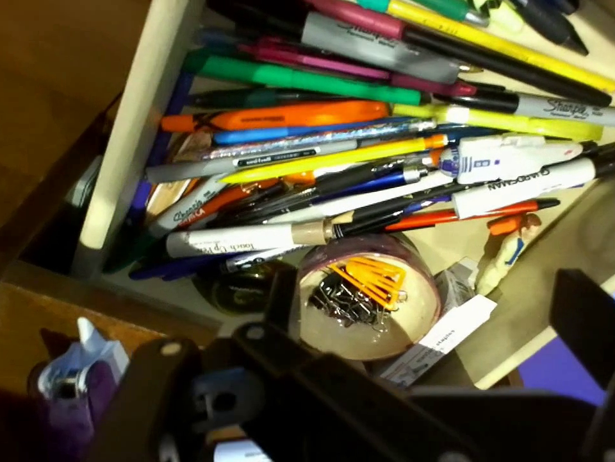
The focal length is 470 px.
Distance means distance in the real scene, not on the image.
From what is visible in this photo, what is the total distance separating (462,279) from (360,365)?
111 mm

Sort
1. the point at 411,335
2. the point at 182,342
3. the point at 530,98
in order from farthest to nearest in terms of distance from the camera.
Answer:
the point at 411,335 > the point at 530,98 > the point at 182,342

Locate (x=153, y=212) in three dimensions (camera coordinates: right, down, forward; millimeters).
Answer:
(-107, -13, 336)

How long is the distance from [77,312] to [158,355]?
0.500 ft

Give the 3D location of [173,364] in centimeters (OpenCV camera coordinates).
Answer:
(-2.9, 2.9, 10.4)

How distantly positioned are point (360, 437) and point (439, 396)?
25mm

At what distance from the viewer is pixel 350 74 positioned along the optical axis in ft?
0.868

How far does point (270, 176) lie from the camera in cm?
29.8

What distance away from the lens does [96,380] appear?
22.5 centimetres

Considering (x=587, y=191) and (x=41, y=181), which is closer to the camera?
(x=41, y=181)

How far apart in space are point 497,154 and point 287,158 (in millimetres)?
129

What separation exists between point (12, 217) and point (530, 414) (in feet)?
0.787

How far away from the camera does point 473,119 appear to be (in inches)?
10.99

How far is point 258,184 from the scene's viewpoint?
31.9 centimetres

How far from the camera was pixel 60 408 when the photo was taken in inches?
8.68

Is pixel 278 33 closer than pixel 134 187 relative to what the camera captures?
Yes

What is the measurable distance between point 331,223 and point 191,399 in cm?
22.2

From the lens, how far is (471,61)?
253 mm

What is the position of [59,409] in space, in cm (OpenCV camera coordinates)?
(-11.1, 8.0, 22.0)

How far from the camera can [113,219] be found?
0.879 ft

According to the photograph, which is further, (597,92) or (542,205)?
(542,205)

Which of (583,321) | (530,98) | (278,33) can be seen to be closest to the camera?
(583,321)

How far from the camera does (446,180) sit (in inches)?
11.69
